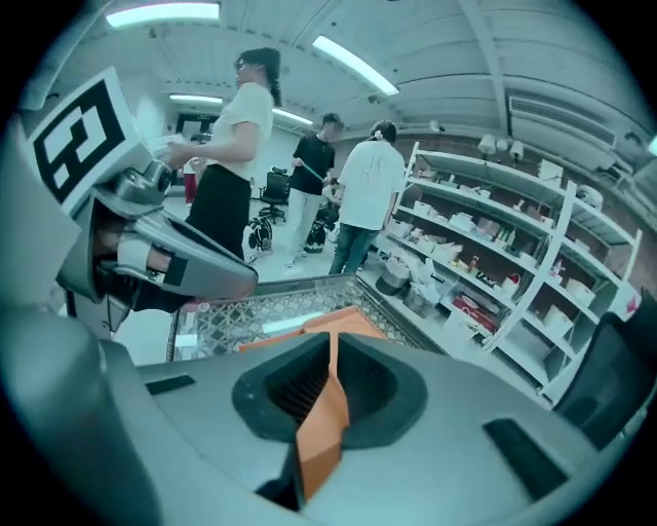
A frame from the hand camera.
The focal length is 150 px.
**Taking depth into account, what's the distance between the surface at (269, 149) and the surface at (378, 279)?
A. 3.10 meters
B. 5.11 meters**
B.

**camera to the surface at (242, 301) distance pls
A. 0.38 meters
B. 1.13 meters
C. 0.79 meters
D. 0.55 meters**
A.

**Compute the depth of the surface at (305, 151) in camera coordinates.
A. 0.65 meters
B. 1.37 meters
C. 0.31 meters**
B.

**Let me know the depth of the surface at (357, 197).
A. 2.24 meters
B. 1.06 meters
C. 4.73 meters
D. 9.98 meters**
B.

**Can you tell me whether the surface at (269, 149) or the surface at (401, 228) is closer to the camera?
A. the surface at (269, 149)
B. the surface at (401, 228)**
B.

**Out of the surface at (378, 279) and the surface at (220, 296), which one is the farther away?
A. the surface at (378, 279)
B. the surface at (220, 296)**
A.

